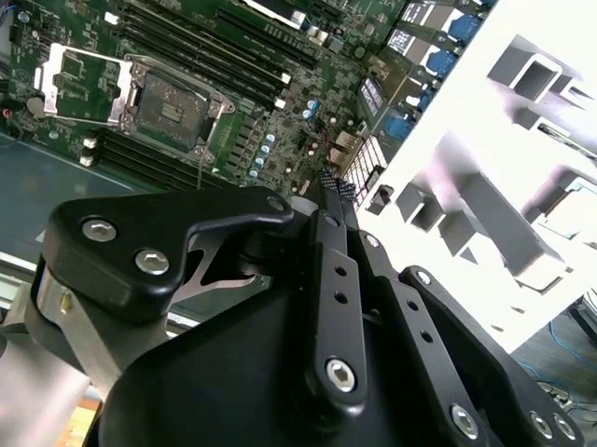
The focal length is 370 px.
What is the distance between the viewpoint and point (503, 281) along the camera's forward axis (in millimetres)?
460

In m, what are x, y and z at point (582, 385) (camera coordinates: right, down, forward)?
(1.424, 0.816, 1.825)

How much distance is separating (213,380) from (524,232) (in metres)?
0.301

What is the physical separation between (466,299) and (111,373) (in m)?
0.489

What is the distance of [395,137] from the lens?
0.222 m

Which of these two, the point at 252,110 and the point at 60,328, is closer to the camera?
the point at 60,328

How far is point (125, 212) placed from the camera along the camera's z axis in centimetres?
8.3

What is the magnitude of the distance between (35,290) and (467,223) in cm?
38.6

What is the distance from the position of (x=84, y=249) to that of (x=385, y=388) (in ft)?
0.213

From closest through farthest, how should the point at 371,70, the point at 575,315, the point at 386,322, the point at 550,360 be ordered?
the point at 386,322 < the point at 371,70 < the point at 575,315 < the point at 550,360

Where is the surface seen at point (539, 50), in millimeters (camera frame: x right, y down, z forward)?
(209, -147, 314)

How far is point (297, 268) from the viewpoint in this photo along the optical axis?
0.349ft

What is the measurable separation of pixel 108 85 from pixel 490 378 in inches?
14.29

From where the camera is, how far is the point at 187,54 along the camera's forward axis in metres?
0.314

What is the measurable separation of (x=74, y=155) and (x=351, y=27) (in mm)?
291

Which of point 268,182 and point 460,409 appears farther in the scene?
point 268,182

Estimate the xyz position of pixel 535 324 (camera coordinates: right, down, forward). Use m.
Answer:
(0.325, 0.140, 0.498)

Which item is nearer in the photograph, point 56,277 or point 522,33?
point 56,277

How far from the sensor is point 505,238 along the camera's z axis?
1.003 feet

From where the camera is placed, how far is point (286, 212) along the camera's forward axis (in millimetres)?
113

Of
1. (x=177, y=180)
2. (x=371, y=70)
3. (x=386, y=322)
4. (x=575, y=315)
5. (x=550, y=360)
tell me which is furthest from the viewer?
(x=550, y=360)

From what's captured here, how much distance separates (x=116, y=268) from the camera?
68 millimetres

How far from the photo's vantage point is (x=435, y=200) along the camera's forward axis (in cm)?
38.0
